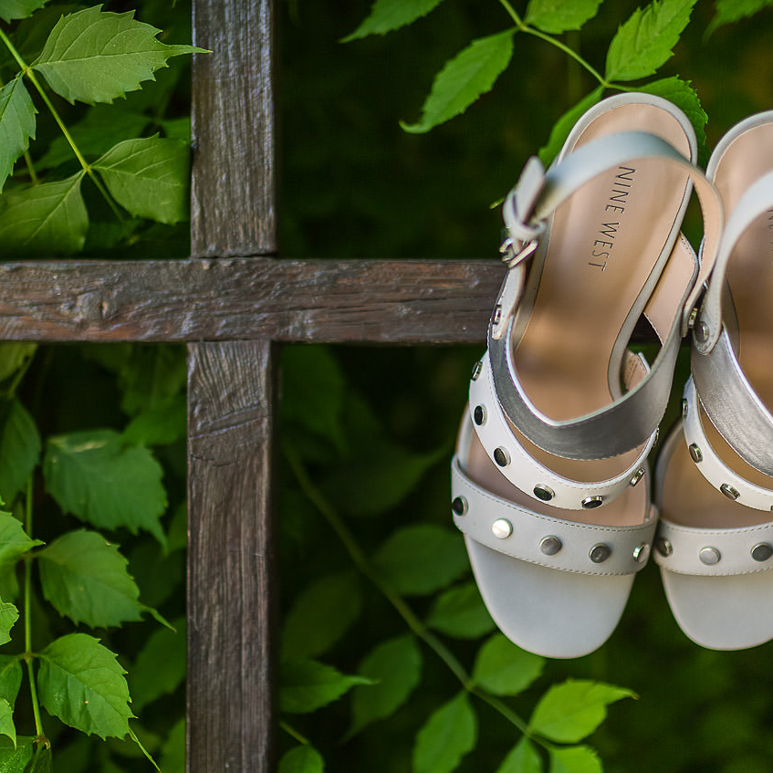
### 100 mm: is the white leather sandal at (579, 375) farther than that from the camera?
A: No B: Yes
B

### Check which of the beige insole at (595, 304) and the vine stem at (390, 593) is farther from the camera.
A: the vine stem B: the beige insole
A

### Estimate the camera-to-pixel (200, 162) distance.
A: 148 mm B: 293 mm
B

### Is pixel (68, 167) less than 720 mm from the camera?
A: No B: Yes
B

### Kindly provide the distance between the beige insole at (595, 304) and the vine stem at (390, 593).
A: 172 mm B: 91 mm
A

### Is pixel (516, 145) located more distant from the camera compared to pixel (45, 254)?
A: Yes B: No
A

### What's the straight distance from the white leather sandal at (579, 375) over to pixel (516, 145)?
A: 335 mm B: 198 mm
B

